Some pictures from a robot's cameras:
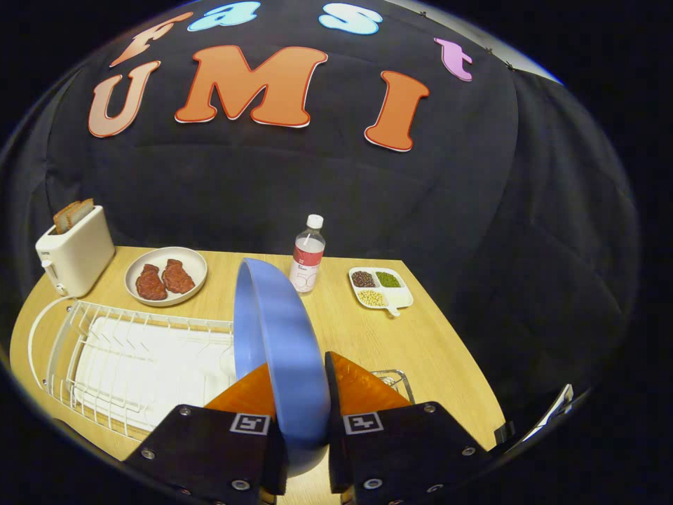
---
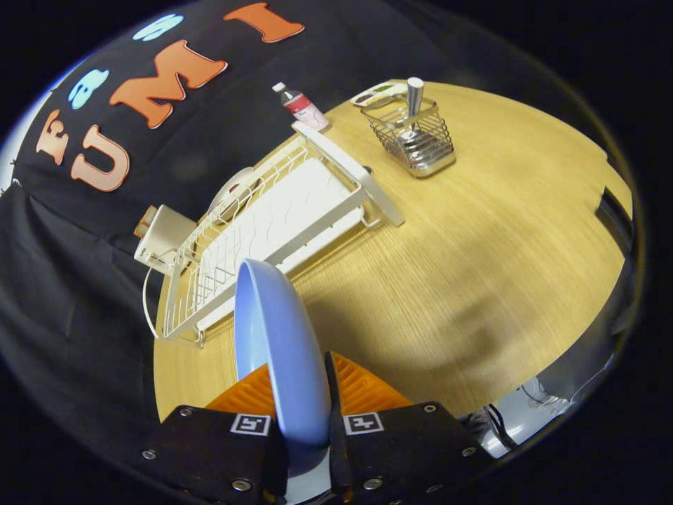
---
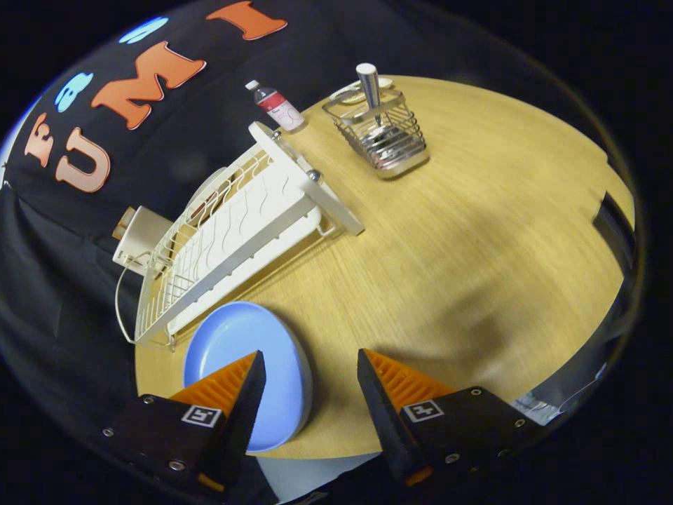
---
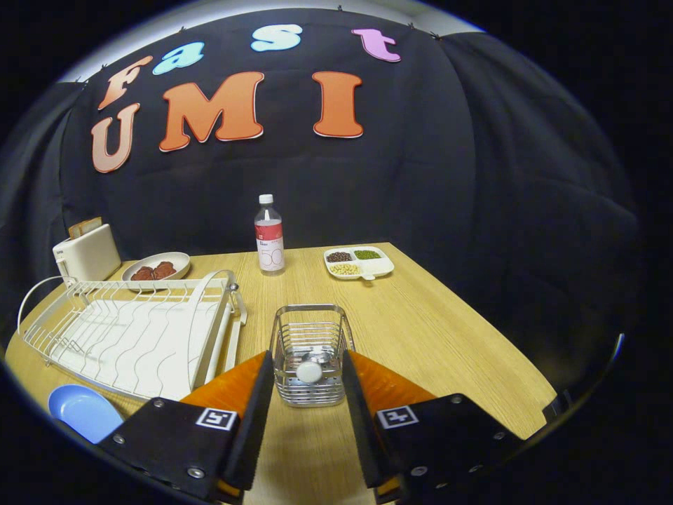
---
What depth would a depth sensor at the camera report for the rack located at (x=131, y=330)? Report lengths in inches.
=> About 9.5 inches from the camera.
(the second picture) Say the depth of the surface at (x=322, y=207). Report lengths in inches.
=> I'd say 13.7 inches.
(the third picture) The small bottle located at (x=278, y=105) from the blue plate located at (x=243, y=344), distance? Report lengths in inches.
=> roughly 19.9 inches
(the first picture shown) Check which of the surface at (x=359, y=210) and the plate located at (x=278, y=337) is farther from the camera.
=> The surface at (x=359, y=210) is the more distant one.
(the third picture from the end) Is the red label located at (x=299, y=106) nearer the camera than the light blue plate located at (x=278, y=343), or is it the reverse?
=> That's the light blue plate.
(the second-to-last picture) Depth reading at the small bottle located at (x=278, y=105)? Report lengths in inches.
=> I'd say 15.0 inches.
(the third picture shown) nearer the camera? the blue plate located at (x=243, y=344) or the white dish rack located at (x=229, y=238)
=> The blue plate is closer.
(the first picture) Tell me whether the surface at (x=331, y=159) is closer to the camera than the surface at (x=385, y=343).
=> No
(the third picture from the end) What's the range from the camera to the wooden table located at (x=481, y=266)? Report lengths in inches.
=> About 7.6 inches from the camera.
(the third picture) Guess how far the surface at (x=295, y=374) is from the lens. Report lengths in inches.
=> 7.0 inches or so.
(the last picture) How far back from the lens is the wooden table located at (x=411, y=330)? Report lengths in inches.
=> About 12.6 inches from the camera.
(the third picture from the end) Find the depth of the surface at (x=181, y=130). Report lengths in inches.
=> 19.8 inches from the camera.
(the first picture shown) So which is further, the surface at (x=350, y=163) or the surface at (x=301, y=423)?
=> the surface at (x=350, y=163)
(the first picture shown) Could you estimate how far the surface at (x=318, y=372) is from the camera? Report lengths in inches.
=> It's 3.4 inches away.
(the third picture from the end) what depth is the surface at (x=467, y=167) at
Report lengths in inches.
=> The depth is 10.3 inches.
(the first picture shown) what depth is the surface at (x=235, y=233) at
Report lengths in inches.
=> Depth: 23.6 inches.
